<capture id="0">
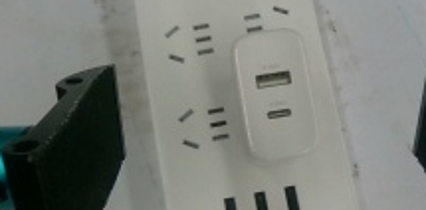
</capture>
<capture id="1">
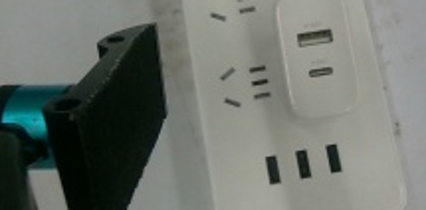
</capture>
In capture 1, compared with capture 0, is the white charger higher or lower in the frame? higher
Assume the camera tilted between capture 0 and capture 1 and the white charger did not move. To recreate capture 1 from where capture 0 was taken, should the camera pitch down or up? down
